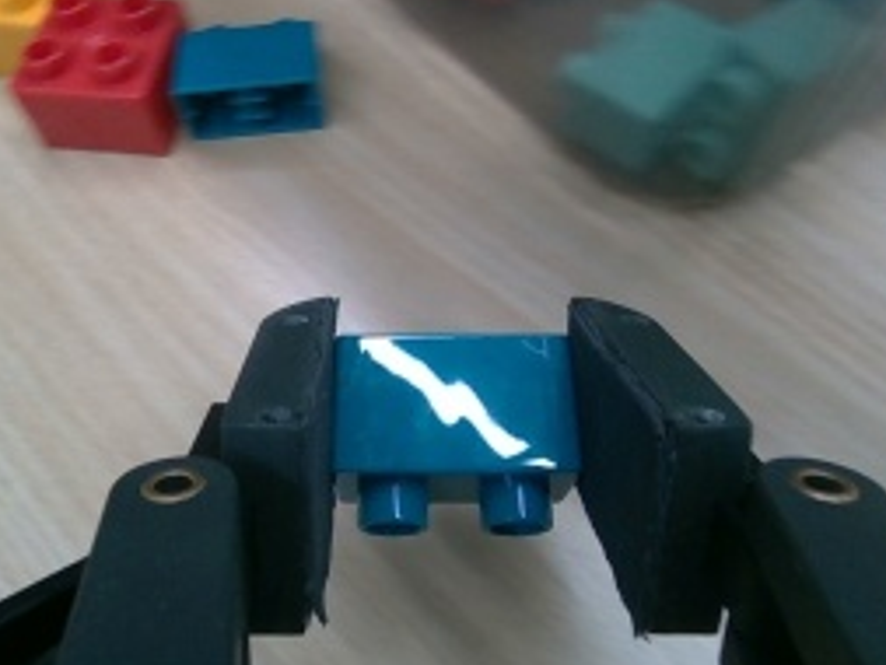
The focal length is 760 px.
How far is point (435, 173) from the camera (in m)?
0.167
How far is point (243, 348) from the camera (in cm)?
14.9
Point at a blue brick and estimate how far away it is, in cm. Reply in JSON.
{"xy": [246, 75], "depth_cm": 16.4}
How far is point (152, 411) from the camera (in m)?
0.144
